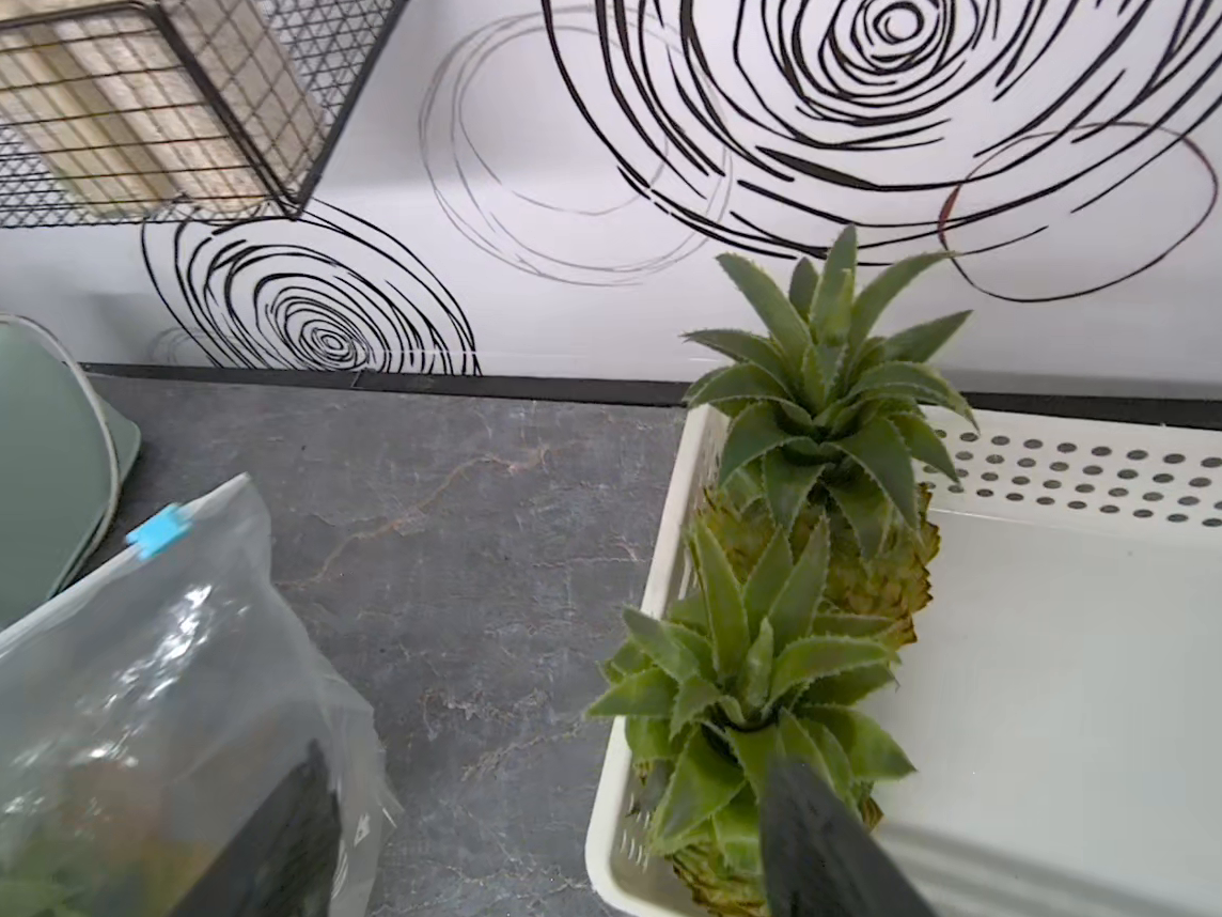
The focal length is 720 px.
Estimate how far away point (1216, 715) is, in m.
0.339
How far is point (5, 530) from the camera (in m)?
0.531
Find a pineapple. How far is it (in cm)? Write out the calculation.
Position in the image: (823, 393)
Edges: (690, 389), (949, 454)
Size in pixels = sqrt((949 - 690)**2 + (454 - 389)**2) = 267 px
Real size ~ 9.2 cm
Depth = focal length * real size / size in pixels = 720 * 9.2 / 267 = 24.8 cm
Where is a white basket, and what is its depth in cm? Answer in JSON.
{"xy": [1207, 821], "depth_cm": 31.8}
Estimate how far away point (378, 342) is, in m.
0.651
